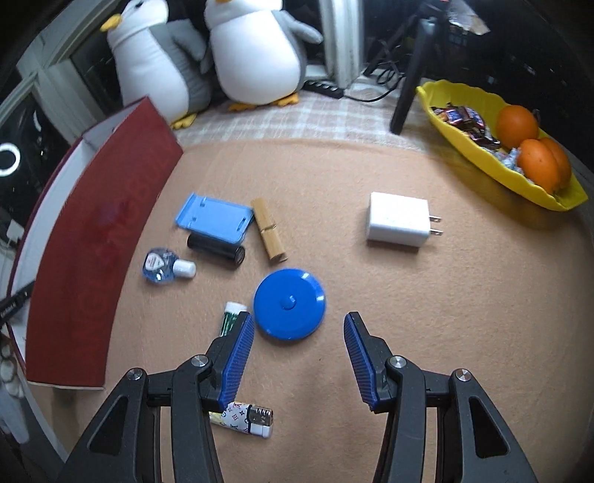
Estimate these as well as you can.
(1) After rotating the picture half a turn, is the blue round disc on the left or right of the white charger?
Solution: right
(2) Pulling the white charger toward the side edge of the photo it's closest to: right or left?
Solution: right
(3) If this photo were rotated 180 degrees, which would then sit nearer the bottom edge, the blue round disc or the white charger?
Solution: the white charger
